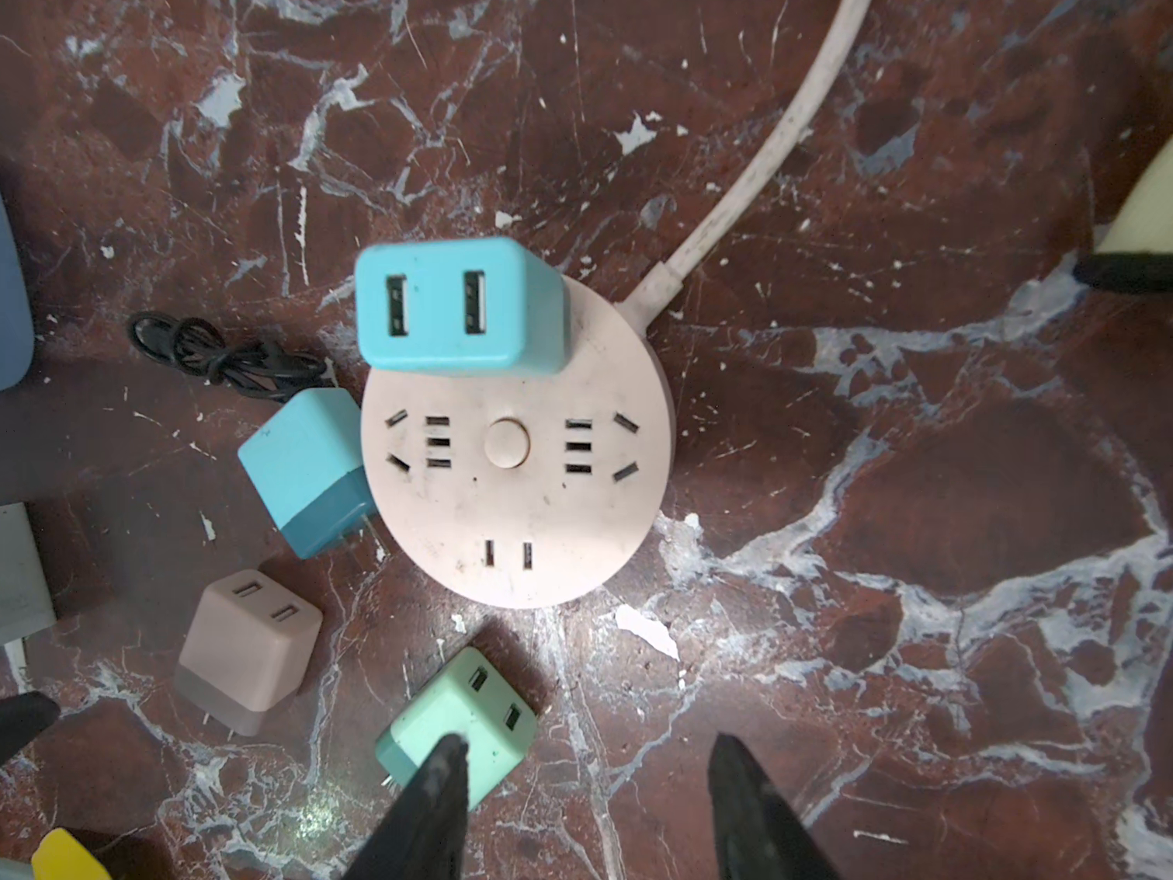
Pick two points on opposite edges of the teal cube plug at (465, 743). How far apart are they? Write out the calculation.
True size ~ 4.1 cm
Edge pixels: (416, 695), (502, 779)
Size in the image = sqrt((502 - 416)**2 + (779 - 695)**2) = 120 px
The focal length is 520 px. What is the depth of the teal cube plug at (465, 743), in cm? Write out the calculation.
Depth = focal length * true size / size in the image = 520 * 4.1 / 120 = 17.8 cm
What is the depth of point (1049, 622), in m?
0.167
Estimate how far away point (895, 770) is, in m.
0.183
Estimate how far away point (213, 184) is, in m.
0.203
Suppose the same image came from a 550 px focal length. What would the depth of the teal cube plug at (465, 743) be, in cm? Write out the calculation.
Depth = focal length * true size / size in the image = 550 * 4.1 / 120 = 18.8 cm
